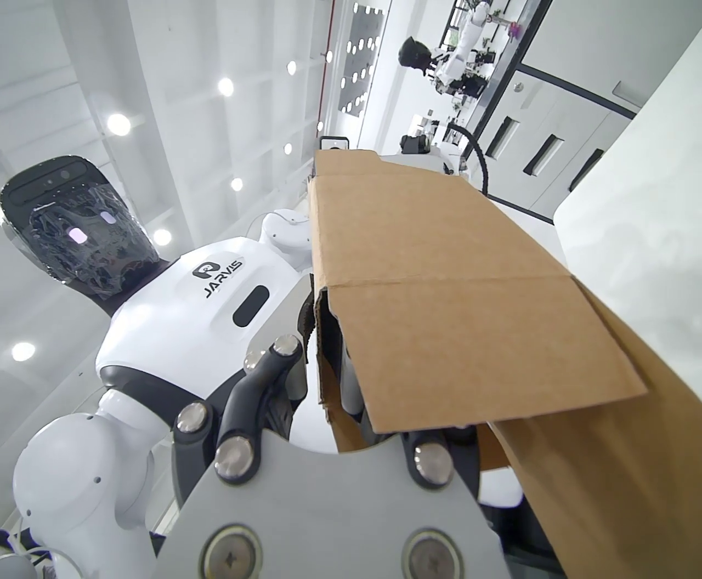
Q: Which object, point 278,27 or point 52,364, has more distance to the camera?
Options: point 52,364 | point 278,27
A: point 278,27
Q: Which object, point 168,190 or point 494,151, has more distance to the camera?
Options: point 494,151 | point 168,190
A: point 168,190
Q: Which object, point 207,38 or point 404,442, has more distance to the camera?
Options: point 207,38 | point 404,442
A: point 207,38
